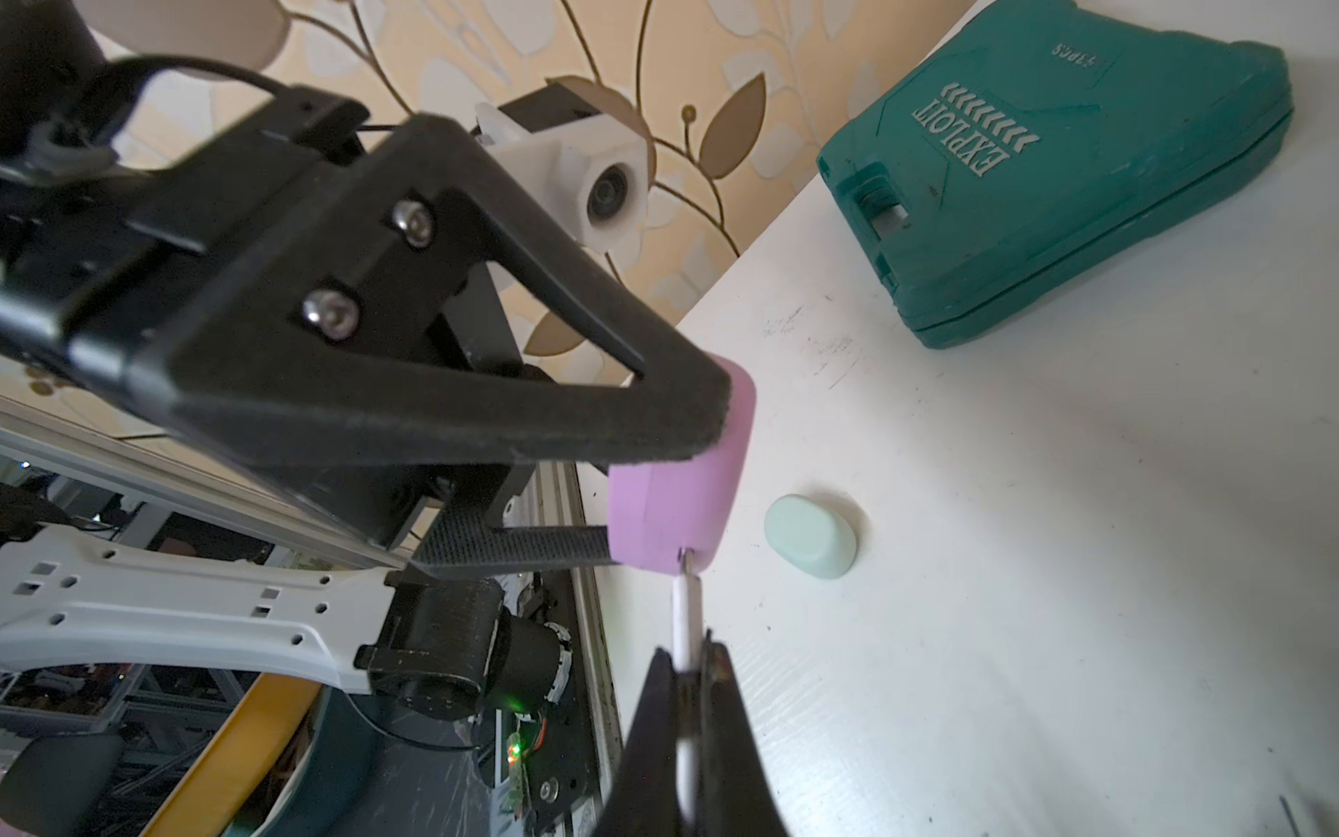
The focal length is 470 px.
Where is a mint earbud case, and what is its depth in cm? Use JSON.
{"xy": [811, 534], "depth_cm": 28.3}
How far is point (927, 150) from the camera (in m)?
0.335
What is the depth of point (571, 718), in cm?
35.2
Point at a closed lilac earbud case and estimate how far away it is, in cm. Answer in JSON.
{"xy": [674, 499], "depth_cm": 9.5}
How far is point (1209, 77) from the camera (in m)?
0.227
